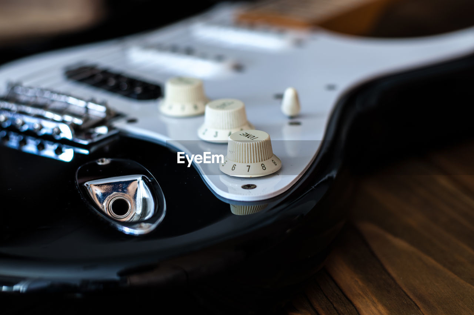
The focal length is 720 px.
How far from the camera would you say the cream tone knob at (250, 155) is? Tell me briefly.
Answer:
Maybe 32.0 centimetres.
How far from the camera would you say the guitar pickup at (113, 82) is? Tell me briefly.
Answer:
44.3 centimetres from the camera.
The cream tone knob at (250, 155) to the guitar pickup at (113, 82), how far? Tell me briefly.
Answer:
Close to 15.4 centimetres.
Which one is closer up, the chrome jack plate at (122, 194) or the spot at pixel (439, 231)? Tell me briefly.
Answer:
The chrome jack plate at (122, 194), I think.
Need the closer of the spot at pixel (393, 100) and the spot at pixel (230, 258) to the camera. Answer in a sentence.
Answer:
It's the spot at pixel (230, 258).
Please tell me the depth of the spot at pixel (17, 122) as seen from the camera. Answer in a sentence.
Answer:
The camera is 39.6 centimetres from the spot at pixel (17, 122).
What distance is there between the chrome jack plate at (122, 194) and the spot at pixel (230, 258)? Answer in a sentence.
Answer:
It's about 6.9 centimetres.
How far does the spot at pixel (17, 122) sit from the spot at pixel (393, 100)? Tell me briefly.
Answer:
Approximately 21.9 centimetres.
